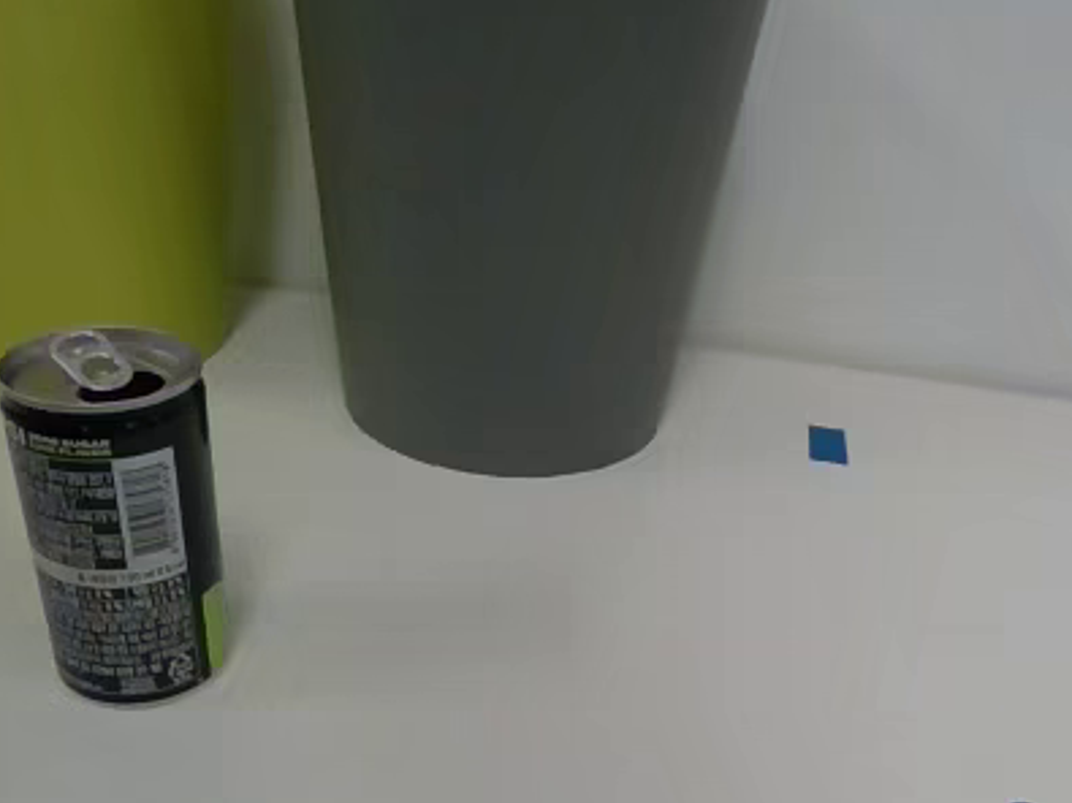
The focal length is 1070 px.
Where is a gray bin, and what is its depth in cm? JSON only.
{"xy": [522, 158], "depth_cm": 38.5}
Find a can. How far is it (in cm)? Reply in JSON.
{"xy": [115, 514], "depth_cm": 28.5}
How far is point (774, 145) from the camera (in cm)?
56.1
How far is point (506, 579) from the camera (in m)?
0.404
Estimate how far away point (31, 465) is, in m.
0.276
